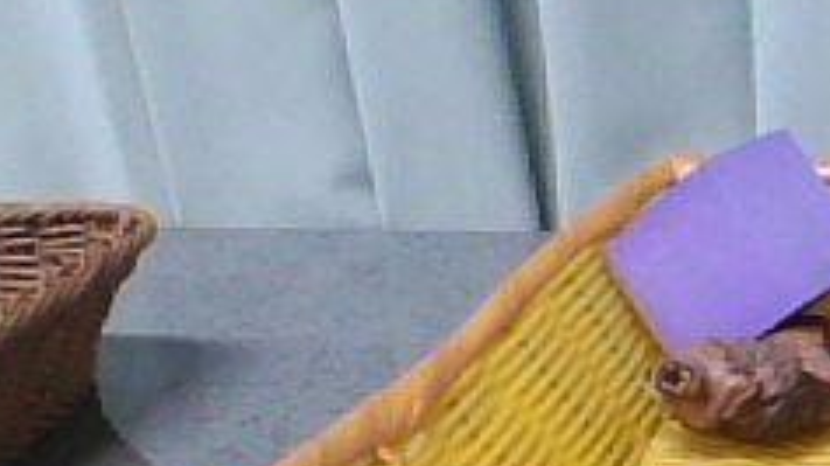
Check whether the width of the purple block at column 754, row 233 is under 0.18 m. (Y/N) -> Y
